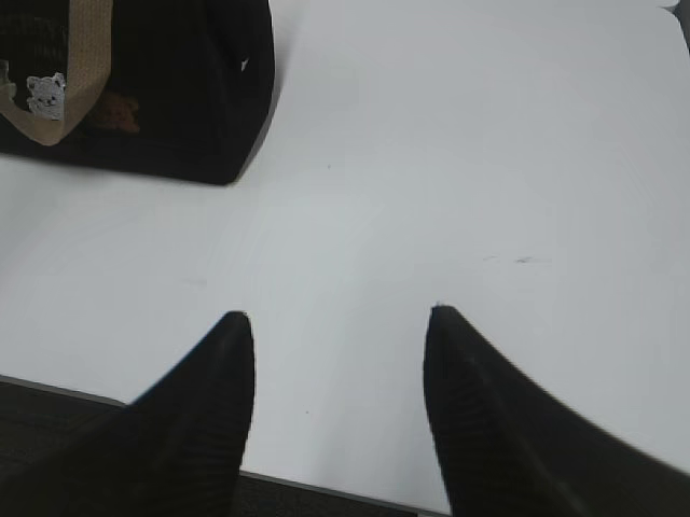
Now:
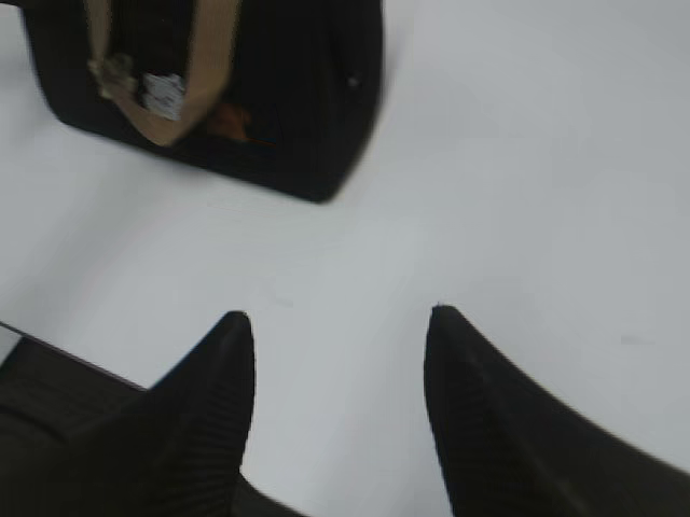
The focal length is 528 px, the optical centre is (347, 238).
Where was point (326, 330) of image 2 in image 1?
[245, 304]
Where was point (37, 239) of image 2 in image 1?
out of view
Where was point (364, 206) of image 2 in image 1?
[270, 184]
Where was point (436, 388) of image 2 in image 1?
on the gripper
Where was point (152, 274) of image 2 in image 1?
[55, 277]
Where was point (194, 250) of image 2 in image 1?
[98, 248]
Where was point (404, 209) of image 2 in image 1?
[310, 183]
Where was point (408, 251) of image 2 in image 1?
[317, 221]
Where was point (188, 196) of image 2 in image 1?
[85, 196]
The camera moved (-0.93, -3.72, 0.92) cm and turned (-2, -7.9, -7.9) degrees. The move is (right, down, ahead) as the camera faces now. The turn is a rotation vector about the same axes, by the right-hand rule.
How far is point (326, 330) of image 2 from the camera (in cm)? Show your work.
In image 1: (245, 304)
Lens distortion: small
With the camera's turn undone = (245, 304) rotated by (2, 7.9, 7.9) degrees = (312, 275)
Parallax in y = 275 - 330 = -55 px
Pixels from centre = 275 - 238 = 37 px
Depth = (focal length * move down - pixels from centre * move ahead) / parallax = (528 * (-3.72) - 37 * 0.92) / (-55) = (-1964.16 - 34.04) / (-55) = -1998.2 / (-55) = 36.3 cm
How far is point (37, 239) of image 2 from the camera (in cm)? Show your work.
In image 1: out of view, so can't triangulate
Estimated depth ~ 40.5 cm
